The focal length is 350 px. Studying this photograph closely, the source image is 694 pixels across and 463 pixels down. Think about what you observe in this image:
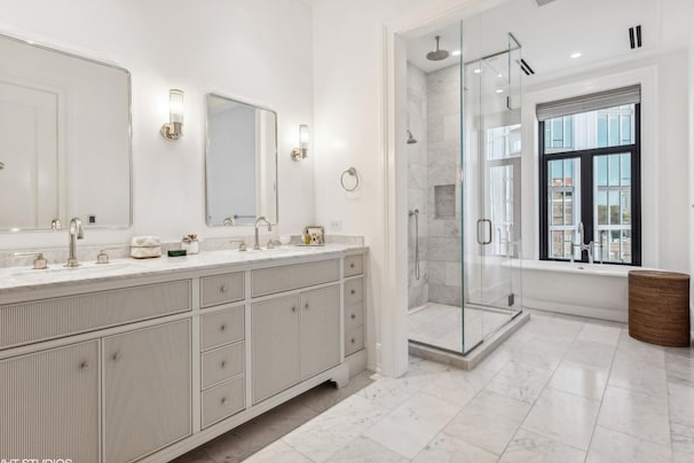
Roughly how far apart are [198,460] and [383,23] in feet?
9.42

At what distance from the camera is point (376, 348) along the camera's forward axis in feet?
8.67

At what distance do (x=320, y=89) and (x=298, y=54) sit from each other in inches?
13.0

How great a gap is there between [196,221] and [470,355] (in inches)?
88.1

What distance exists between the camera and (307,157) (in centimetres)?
301

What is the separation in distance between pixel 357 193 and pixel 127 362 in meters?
1.81

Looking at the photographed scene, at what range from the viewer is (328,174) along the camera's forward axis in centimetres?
293

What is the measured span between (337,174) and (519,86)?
8.77 feet

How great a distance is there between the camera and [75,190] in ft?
6.04

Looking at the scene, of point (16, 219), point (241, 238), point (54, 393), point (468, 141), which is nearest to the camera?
point (54, 393)

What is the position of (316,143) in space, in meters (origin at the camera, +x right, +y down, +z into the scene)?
(-0.26, -0.75, 3.03)

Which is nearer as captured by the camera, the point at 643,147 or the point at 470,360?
the point at 470,360

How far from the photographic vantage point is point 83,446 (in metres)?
1.34

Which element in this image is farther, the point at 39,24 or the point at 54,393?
the point at 39,24

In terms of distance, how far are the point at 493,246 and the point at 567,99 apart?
253 centimetres

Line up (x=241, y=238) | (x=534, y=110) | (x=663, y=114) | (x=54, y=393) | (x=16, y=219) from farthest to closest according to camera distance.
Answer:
(x=534, y=110) → (x=663, y=114) → (x=241, y=238) → (x=16, y=219) → (x=54, y=393)

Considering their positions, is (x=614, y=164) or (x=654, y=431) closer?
(x=654, y=431)

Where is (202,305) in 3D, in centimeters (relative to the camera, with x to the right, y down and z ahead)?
(-69, 35, 169)

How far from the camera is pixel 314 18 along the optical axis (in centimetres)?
302

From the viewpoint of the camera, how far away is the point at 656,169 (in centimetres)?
387

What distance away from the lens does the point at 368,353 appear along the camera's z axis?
269cm

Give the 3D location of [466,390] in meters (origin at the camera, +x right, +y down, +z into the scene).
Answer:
(0.79, 1.05, 2.36)

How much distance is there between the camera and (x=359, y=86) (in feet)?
8.79
